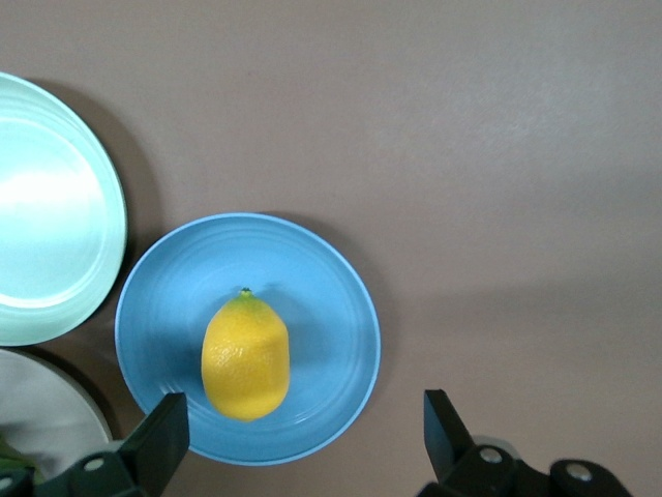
Operator: Please determine how far apart the blue plate at pixel (322, 295) and the pale mint-green plate at pixel (41, 229) are. Answer in cm.
Robot: About 21.3cm.
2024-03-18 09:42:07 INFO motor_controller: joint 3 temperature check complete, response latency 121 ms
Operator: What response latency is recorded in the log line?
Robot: The recorded response latency is 121 ms.
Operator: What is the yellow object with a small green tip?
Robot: A lemon
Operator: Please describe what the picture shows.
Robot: The picture shows a lemon resting on a blue plate, with a pale mint-green plate and a grayish-white dish partly in view at the left and black gripper fingers at the bottom edge.
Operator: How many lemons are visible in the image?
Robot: One lemon
